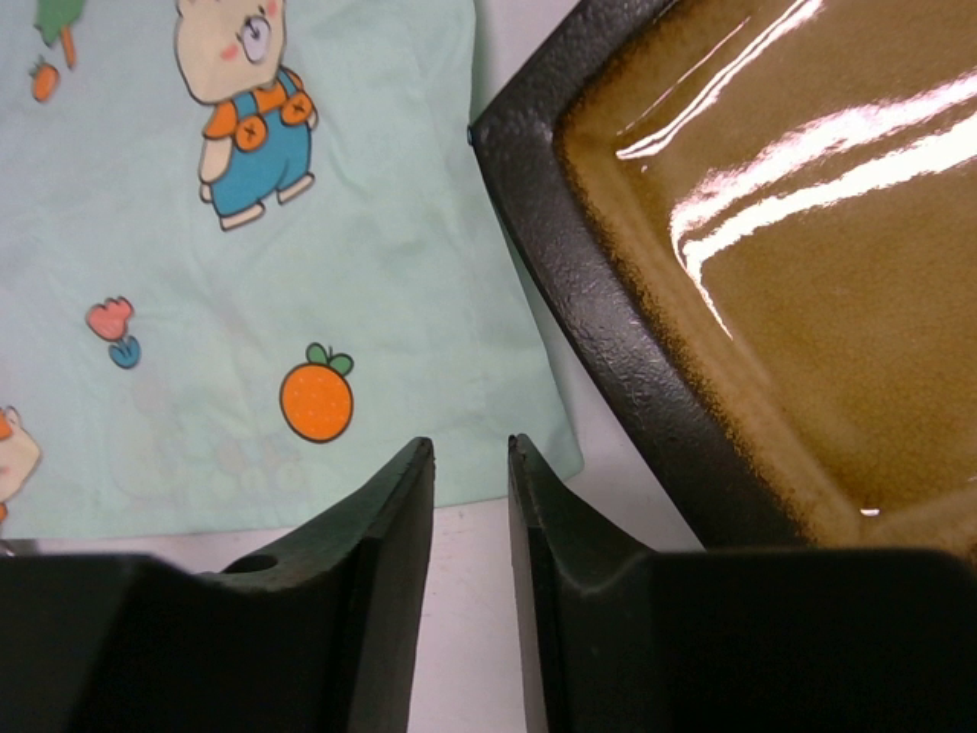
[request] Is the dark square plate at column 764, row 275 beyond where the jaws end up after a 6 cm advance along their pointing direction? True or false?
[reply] False
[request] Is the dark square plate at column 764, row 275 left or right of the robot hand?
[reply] Right
